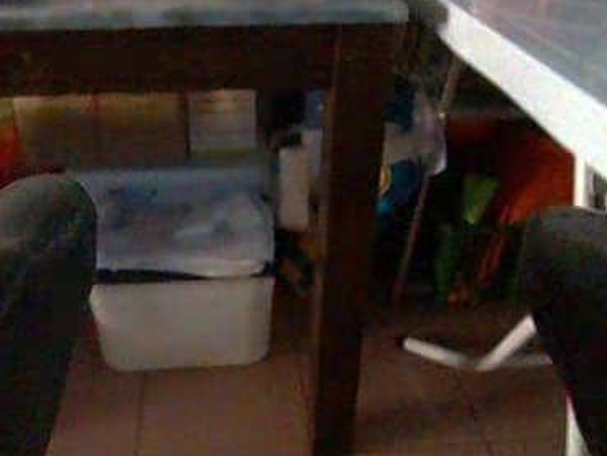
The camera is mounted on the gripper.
Input: What's the camera-distance offset of point column 51, row 152 beyond point column 514, row 78 (cm)? Tell me briefly.
Output: The range offset of point column 51, row 152 beyond point column 514, row 78 is 63.1 cm.
Input: Looking at this photo, would you say point column 282, row 38 is nearer to the camera than point column 535, row 223? (yes/no)
Output: No
Input: What distance is there between point column 51, row 152 and point column 514, row 78 (cm)? Tell me briefly.
Output: A string stretched from point column 51, row 152 to point column 514, row 78 would measure 88.9 cm.
